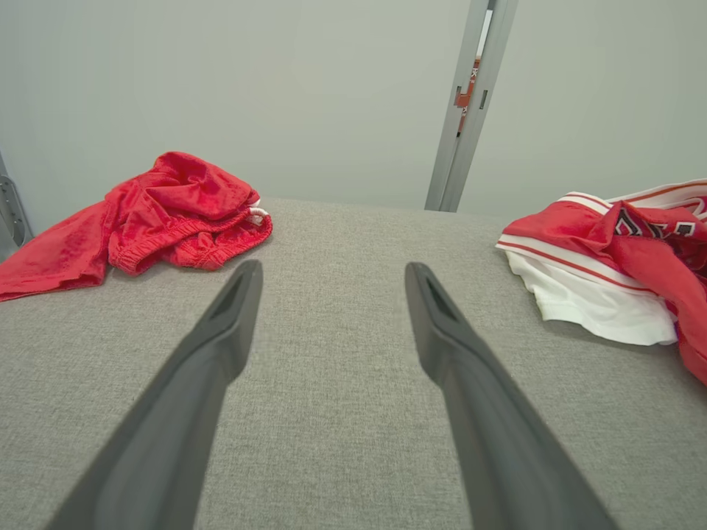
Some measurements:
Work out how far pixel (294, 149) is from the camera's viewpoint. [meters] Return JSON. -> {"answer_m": 0.739}
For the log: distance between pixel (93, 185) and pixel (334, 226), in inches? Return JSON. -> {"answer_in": 26.5}
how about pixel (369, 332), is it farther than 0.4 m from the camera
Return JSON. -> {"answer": false}
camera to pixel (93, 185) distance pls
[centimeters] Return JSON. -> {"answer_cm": 75.3}
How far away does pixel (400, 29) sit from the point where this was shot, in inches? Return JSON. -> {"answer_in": 24.9}
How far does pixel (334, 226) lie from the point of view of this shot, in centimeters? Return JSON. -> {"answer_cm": 41.9}
